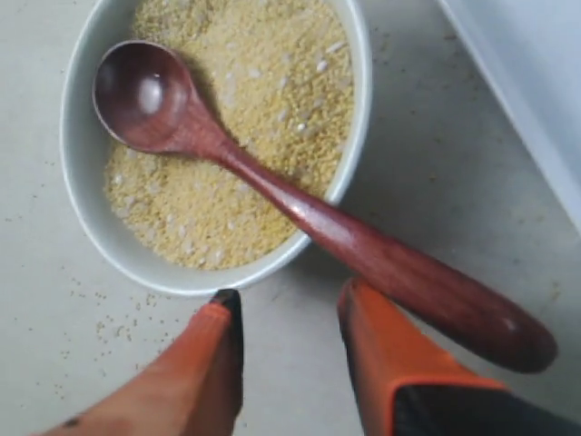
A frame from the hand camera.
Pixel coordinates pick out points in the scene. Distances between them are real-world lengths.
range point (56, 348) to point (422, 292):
227 millimetres.
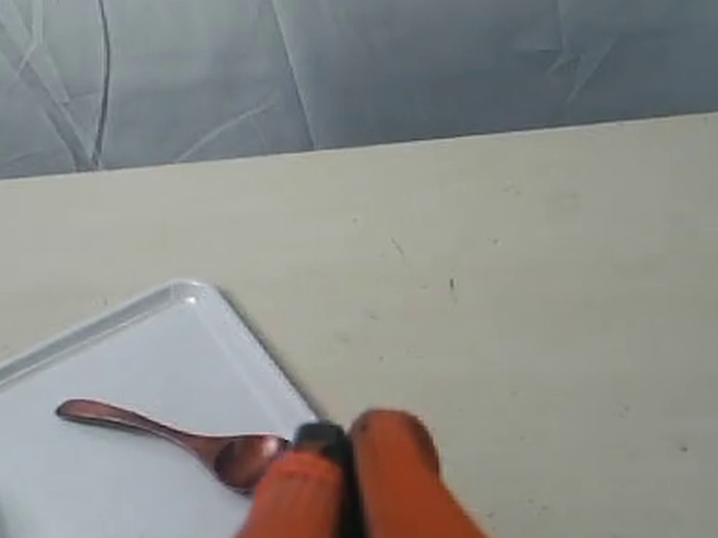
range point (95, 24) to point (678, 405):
626 millimetres.
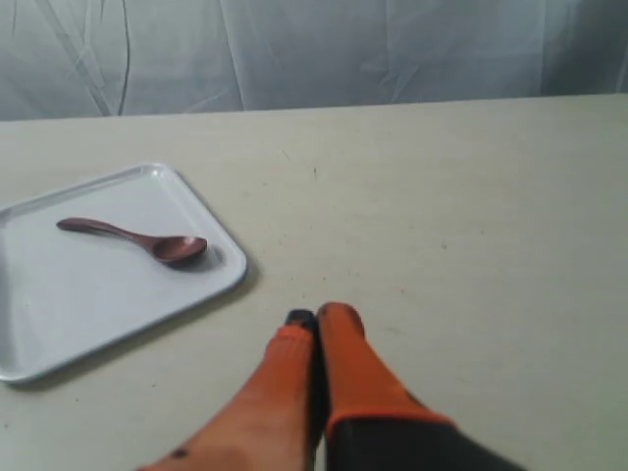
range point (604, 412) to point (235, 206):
345 millimetres.
